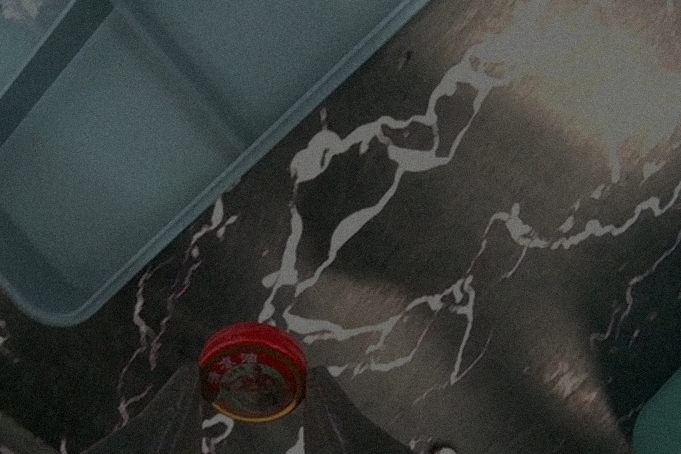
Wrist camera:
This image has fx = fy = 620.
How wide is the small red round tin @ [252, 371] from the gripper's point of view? 2.4 cm.
